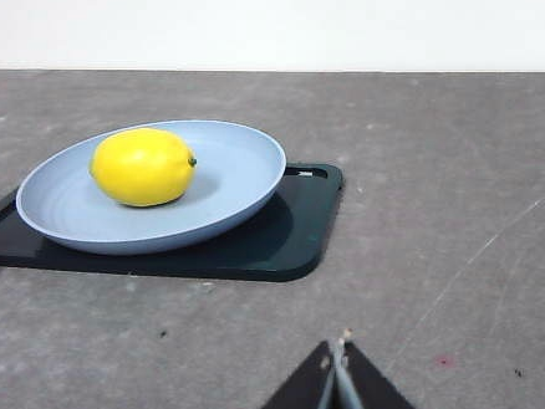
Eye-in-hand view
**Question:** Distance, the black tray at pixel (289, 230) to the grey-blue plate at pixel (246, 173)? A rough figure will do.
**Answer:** approximately 83 mm

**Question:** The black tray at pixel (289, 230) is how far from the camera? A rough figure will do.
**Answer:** approximately 403 mm

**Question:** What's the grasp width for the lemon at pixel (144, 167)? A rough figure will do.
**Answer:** approximately 73 mm

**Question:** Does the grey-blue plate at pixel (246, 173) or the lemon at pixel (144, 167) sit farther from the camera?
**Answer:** the grey-blue plate

